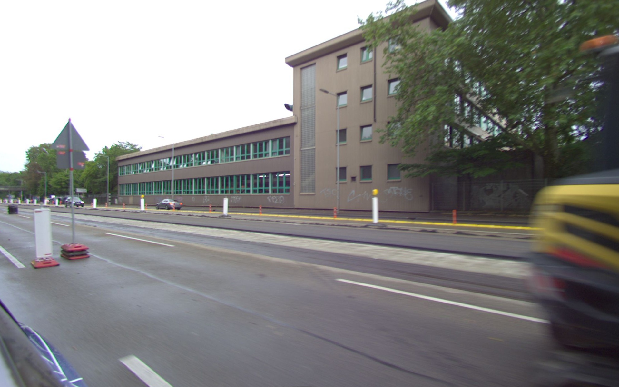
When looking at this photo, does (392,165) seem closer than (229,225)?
No

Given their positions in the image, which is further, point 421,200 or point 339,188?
point 339,188

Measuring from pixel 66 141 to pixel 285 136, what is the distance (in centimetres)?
2950

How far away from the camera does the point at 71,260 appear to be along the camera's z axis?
7.81 m

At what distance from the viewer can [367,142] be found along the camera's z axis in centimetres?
2971

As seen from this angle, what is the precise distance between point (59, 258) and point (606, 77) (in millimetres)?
10650

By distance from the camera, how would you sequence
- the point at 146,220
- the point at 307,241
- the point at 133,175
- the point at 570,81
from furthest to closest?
the point at 133,175
the point at 146,220
the point at 307,241
the point at 570,81

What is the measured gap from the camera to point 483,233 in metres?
11.6

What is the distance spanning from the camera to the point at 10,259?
8.17 m

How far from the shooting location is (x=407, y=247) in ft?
29.2

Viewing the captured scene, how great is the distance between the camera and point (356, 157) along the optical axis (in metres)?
30.5

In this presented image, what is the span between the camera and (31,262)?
25.1ft

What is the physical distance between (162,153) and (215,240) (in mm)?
52542

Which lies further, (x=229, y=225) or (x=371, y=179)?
(x=371, y=179)

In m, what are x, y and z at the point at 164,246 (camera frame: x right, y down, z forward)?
(-4.32, 1.62, 9.90)

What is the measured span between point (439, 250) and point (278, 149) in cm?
3103

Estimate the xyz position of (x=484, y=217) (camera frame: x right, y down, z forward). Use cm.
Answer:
(1232, 167, 2208)

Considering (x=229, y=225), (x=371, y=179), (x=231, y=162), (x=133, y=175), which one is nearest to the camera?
(x=229, y=225)

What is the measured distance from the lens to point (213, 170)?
154ft

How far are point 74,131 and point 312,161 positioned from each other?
89.1ft

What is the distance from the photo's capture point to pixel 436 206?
88.2 ft

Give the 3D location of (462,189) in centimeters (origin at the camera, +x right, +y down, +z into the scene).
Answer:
(1296, -23, 2640)

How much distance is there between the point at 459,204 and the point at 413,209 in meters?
3.71
